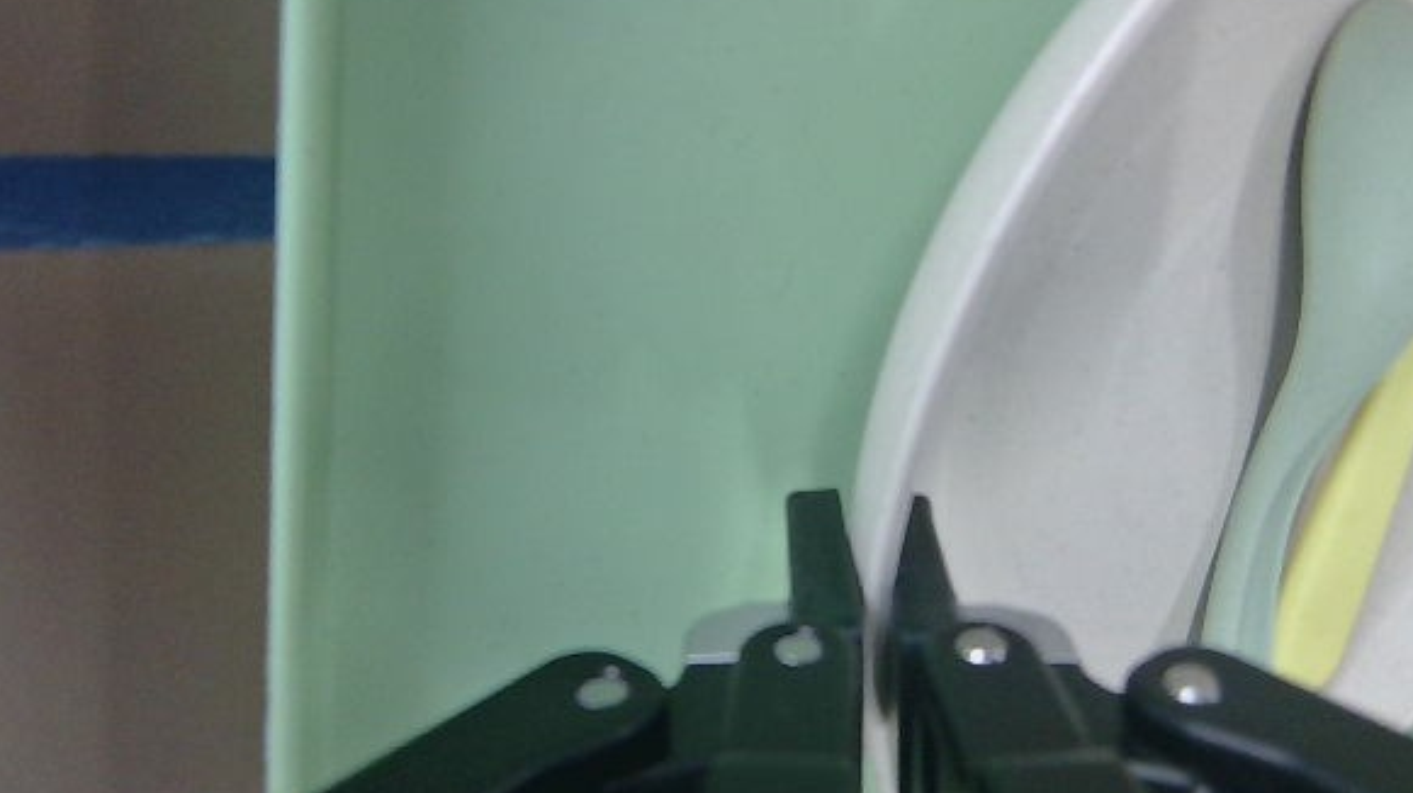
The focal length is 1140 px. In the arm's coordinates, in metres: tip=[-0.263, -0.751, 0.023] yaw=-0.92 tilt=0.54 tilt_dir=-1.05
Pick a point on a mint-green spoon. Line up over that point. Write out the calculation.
Mint-green spoon: at (1387, 149)
Where the gripper would land: (777, 502)
Offset right in the image: about 0.098 m
Offset up in the image: about 0.051 m
Image right, in the arm's axes = (cos(yaw), sin(yaw)) = (cos(-0.92), sin(-0.92)) = (0.606, -0.796)
Image up, in the arm's axes = (-sin(yaw), cos(yaw)) = (0.796, 0.606)
Move = offset right * image right + offset up * image up = 0.098 * (0.606, -0.796) + 0.051 * (0.796, 0.606) = (0.100, -0.047) m
Target = tip + move = (-0.263, -0.751) + (0.100, -0.047) = (-0.163, -0.798) m
Length of the move = sqrt(0.100^2 + (-0.047)^2) = 0.110 m
Already lined up (within 0.02 m)? 0.110 >= 0.02, so no
